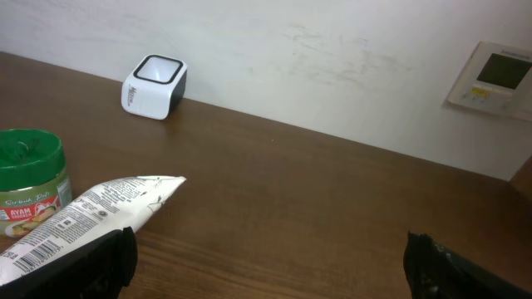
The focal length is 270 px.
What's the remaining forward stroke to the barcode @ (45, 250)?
about 7.9 centimeters

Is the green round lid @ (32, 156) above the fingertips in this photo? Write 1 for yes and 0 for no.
1

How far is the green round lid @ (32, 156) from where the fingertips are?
about 24.4 centimeters

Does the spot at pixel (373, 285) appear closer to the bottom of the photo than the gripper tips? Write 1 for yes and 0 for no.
1

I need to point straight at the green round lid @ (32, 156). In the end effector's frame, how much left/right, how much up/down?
left: 20.2 centimeters; down: 3.1 centimeters

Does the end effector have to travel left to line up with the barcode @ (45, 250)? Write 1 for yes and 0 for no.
1

